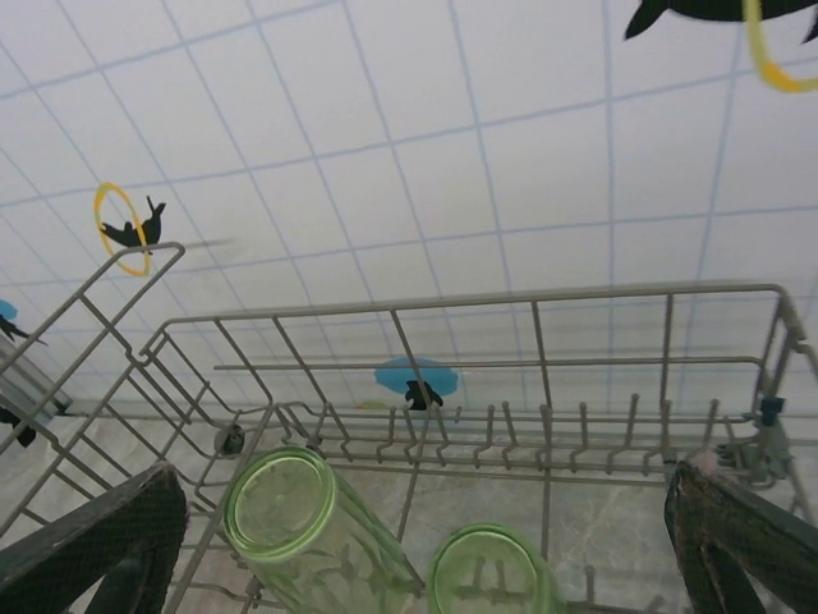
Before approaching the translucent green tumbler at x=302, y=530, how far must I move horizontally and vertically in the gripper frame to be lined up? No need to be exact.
Left by 6 centimeters; down by 14 centimeters.
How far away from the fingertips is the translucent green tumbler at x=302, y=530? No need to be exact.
18 centimeters.
